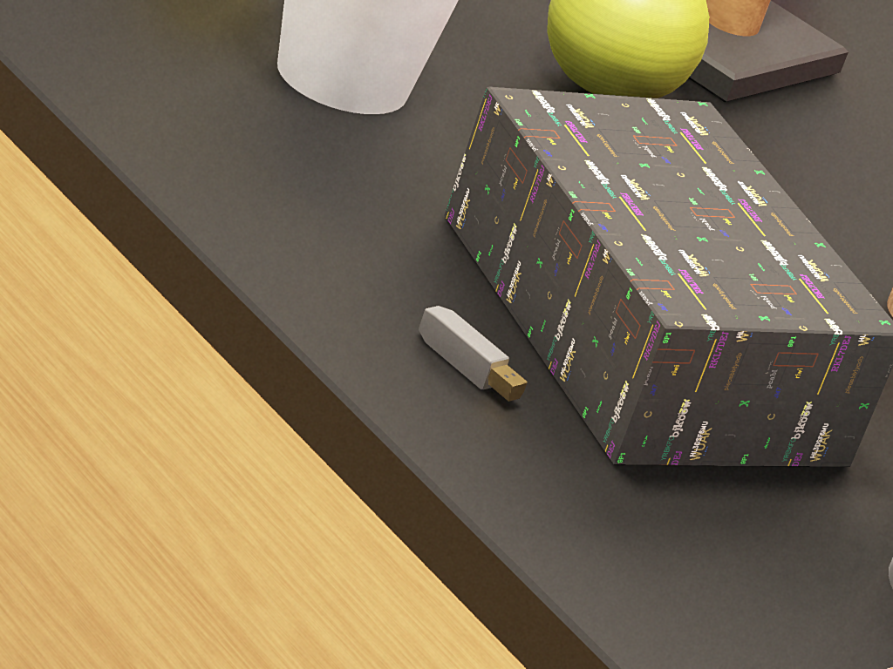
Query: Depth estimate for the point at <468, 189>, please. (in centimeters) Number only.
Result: 125.9
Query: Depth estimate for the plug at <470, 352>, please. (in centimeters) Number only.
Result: 117.2
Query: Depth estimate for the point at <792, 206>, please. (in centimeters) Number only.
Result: 123.4
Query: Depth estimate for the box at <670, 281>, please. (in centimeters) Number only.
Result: 115.3
